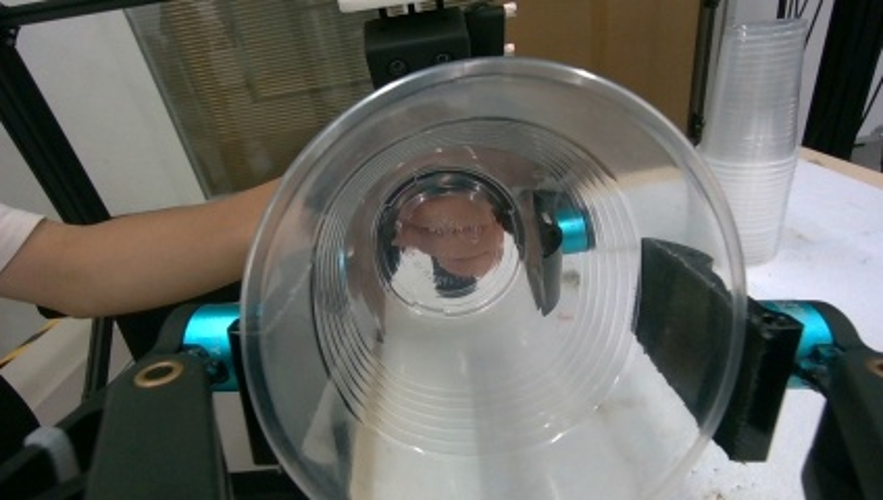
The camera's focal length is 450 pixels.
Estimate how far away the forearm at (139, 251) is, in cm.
38.2
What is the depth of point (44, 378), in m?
1.39
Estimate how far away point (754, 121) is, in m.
0.33
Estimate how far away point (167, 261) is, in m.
0.37
